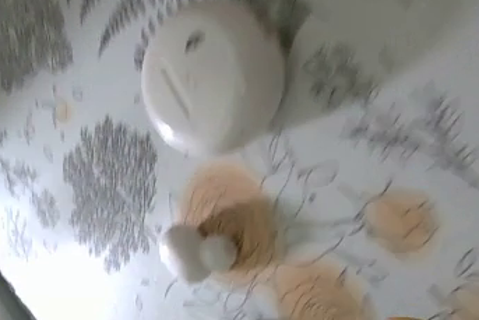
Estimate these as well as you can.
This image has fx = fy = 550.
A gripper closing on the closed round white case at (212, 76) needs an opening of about 48 mm.
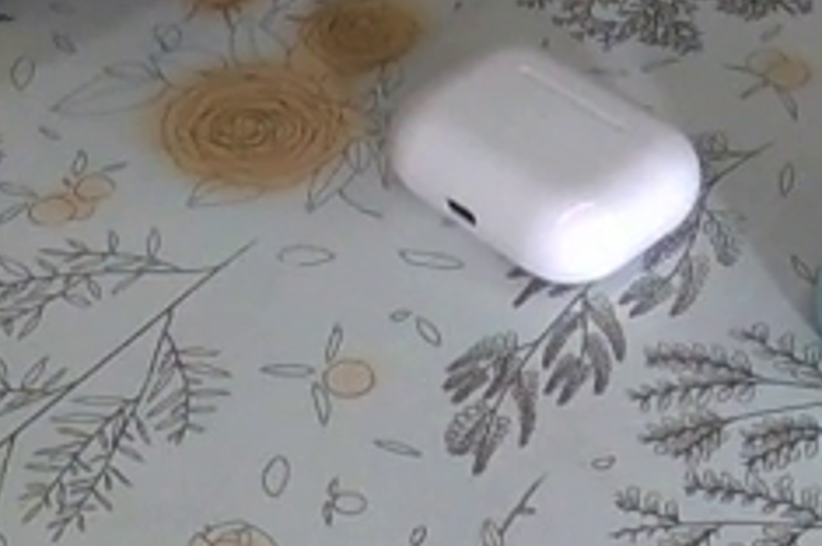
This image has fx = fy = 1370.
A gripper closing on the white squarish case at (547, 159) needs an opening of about 57 mm.
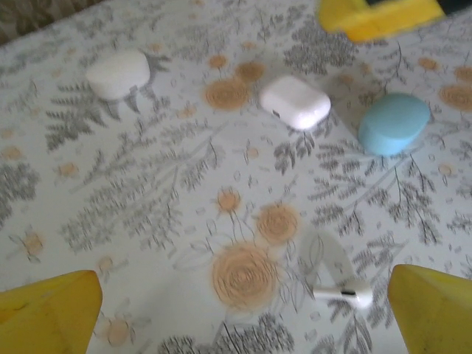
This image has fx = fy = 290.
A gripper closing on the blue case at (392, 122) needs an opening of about 41 mm.
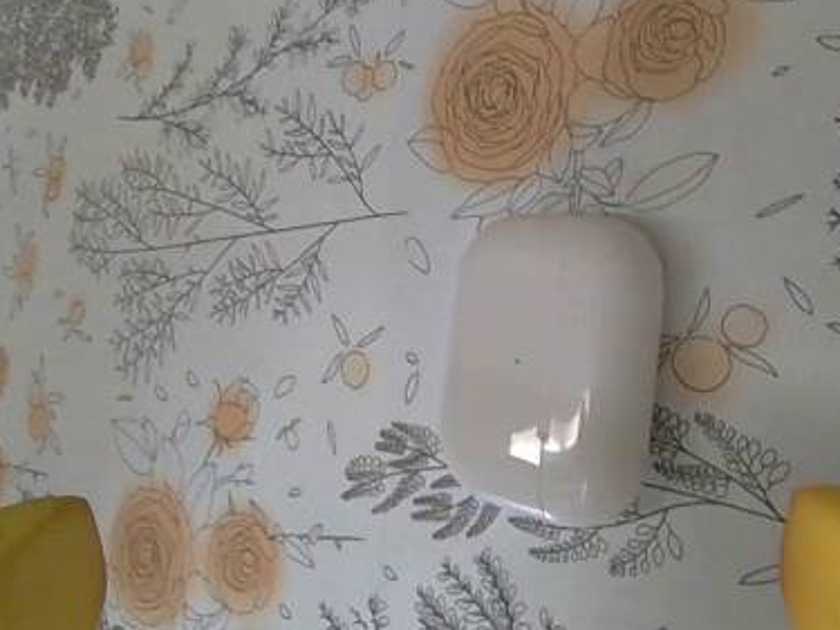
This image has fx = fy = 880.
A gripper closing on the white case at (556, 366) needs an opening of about 41 mm.
